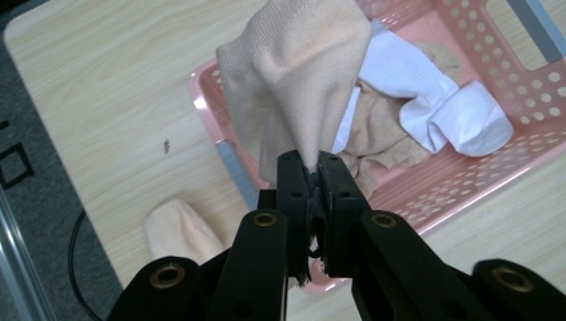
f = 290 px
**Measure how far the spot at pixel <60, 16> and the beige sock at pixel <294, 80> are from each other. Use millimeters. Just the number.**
370

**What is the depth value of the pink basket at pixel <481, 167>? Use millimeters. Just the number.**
280

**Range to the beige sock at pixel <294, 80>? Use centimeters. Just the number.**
11.2

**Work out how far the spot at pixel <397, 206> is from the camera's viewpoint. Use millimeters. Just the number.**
306

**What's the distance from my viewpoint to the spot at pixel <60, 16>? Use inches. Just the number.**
13.2

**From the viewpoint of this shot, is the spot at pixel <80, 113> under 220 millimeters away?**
no

